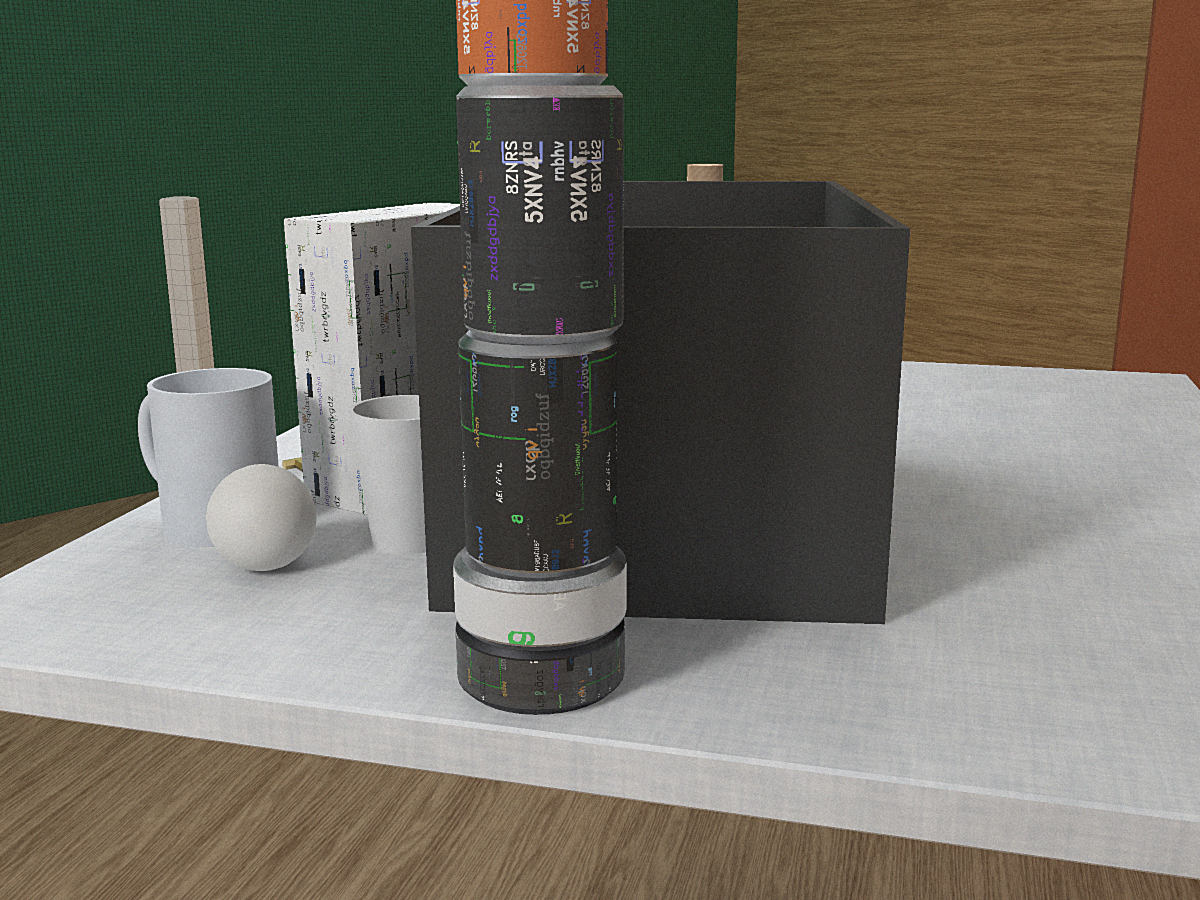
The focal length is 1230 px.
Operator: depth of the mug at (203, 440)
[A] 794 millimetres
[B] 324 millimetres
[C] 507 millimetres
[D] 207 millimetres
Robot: [A] 794 millimetres
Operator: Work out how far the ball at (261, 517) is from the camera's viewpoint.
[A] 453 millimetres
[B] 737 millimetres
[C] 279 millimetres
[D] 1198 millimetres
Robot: [B] 737 millimetres
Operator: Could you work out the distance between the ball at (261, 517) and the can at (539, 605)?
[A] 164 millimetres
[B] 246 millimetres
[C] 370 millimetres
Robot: [B] 246 millimetres
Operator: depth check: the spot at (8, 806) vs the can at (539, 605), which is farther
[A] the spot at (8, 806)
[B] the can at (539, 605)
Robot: [A] the spot at (8, 806)
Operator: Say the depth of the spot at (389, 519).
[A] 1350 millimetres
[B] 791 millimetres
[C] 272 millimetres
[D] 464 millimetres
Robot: [B] 791 millimetres
